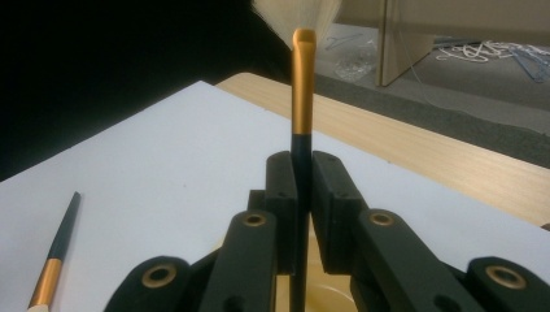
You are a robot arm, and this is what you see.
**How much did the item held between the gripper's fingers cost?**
The photo can't show what the held item cost.

**Figure out whether the gold ferrule located at (301, 98) or point (210, 172) is nearer the camera.**
the gold ferrule located at (301, 98)

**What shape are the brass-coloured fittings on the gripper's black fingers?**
Round, like rings

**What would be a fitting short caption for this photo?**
Robot gripper at a white-topped table

**what's the gap in depth from point (549, 102) to point (323, 66)**
654 mm

